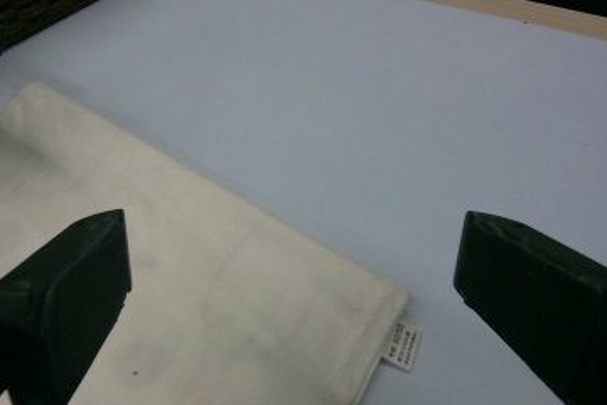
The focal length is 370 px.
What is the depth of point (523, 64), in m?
0.269
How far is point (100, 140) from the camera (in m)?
0.246
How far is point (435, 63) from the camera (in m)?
0.277
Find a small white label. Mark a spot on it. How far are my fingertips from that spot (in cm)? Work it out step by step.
Where the fingertips would meet: pixel (287, 230), depth: about 11.2 cm
Small white label: pixel (402, 346), depth: about 16.2 cm
Ahead = object depth - fingertip depth = 16.2 - 11.2 = 5.0 cm
Right of the fingertips: about 5.5 cm
Down from the fingertips: about 5.6 cm
Distance = sqrt(ahead^2 + right^2 + down^2) = sqrt(5.0^2 + 5.5^2 + 5.6^2) = 9.3 cm
